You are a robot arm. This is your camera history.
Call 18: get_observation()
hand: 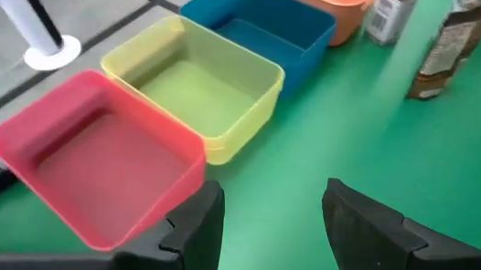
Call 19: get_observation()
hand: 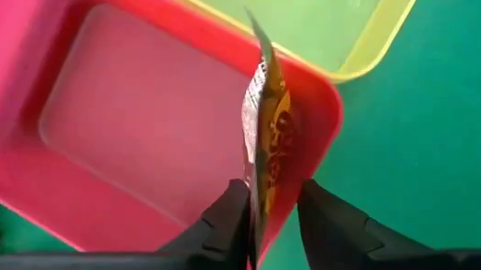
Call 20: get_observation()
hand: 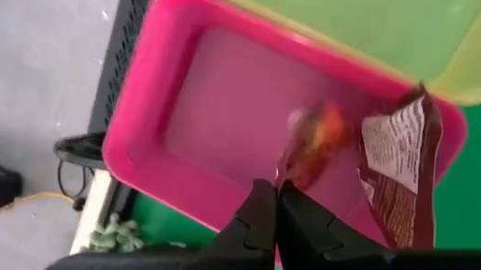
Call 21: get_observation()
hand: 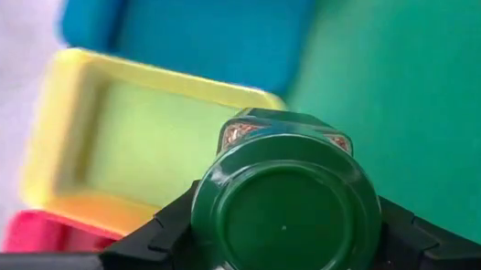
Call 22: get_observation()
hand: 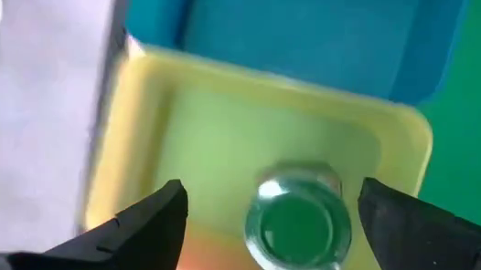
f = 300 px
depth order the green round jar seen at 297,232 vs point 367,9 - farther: Point 367,9.
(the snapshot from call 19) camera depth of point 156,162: 7.9 inches.
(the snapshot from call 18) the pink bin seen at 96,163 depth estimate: 13.3 inches.
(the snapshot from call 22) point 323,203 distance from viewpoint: 4.5 inches.
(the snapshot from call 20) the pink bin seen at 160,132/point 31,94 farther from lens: Point 31,94.
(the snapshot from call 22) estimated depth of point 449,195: 8.0 inches.
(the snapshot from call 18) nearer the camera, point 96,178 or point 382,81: Point 96,178.
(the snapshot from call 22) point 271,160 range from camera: 8.9 inches.
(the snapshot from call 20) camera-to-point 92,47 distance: 47.2 inches.
